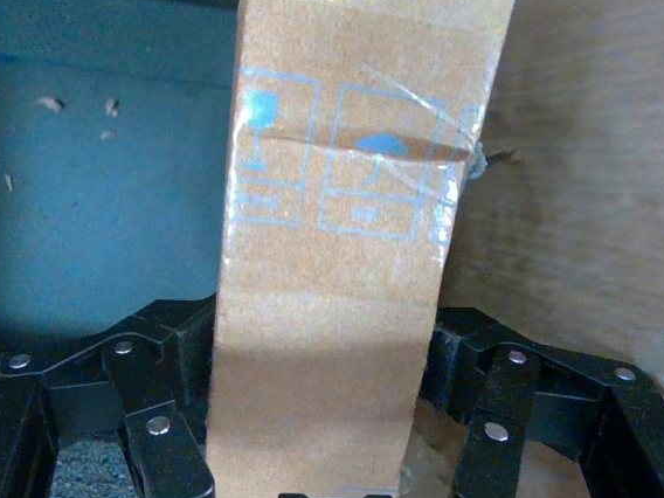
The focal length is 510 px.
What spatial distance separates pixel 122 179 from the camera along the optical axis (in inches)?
12.01

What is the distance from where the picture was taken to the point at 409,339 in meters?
0.12

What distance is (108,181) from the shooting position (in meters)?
0.30

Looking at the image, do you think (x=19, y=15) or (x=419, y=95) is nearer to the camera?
(x=419, y=95)

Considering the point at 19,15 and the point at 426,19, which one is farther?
the point at 19,15

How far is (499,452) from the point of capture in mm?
86

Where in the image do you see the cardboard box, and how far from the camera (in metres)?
[344,271], 0.120 metres

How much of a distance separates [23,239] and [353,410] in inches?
10.68

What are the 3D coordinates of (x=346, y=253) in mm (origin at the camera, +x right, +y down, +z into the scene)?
(3, 1, 119)

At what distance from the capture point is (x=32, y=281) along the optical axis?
0.31m

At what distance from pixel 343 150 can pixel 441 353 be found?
5.6 centimetres

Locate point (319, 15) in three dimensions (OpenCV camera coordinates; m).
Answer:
(-0.003, -0.049, 0.108)

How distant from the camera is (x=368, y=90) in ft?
0.37

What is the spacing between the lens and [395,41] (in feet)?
0.36

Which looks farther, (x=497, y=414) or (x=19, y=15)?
(x=19, y=15)

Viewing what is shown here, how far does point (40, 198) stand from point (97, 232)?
4.0 centimetres

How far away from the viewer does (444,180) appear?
119mm

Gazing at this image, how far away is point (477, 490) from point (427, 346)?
5.0 cm
